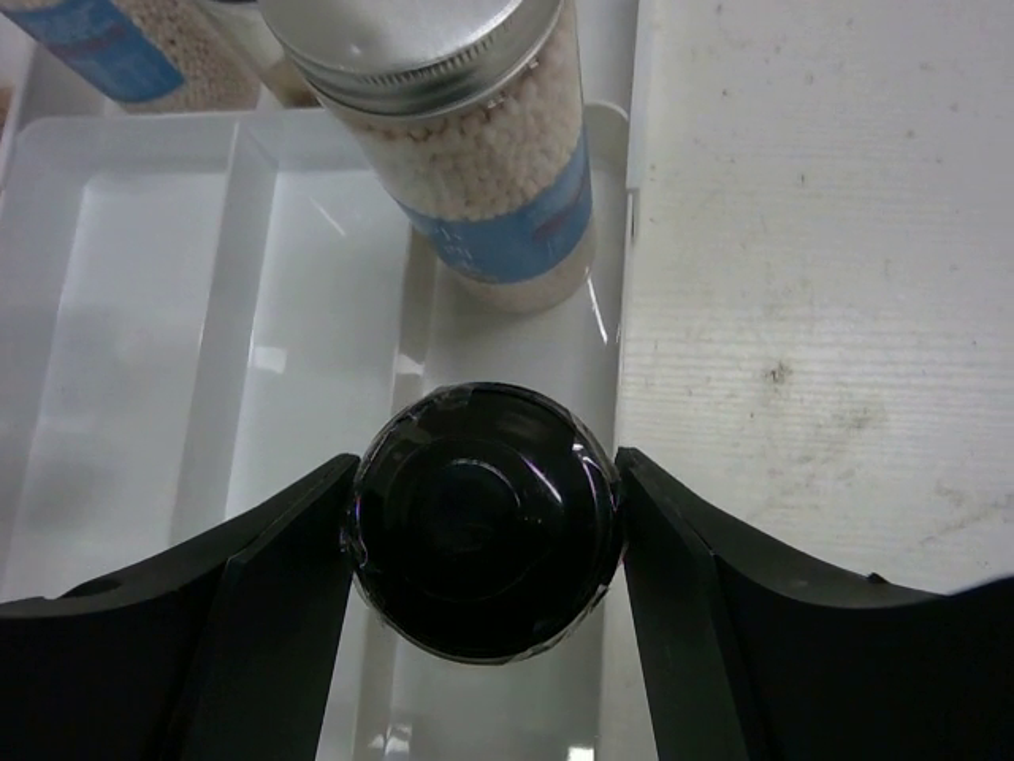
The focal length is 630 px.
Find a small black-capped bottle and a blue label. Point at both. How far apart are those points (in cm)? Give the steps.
Small black-capped bottle: at (484, 539), depth ≈ 12.0 cm
Blue label: at (515, 246), depth ≈ 18.1 cm
Offset across the image ≈ 7.0 cm
Depth offset = 18.1 - 12.0 = 6.1 cm
Total distance = √(offset across the image² + depth offset²) = √(7.0² + 6.1²) = 9.3 cm
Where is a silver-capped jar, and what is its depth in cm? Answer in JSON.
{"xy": [455, 94], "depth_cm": 11.4}
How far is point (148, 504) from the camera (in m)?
0.264
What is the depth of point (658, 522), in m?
0.107
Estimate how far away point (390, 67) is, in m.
0.105
